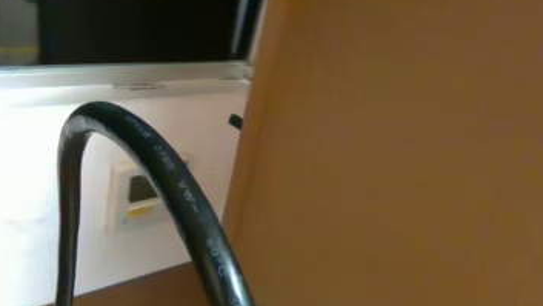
The orange-brown panel at <514, 136> lies at roughly 0.540 meters from the camera.
The distance between the lens and the spot at pixel <351, 53> is 0.701 meters.
The distance from the camera to the spot at pixel <182, 154> comes out to 0.823 meters.
The depth of the spot at pixel <328, 239> is 0.770 meters.
The range from the camera to the spot at pixel <286, 105> is 0.812 meters.
From where the picture was taken, the spot at pixel <362, 8> is about 0.681 meters away.
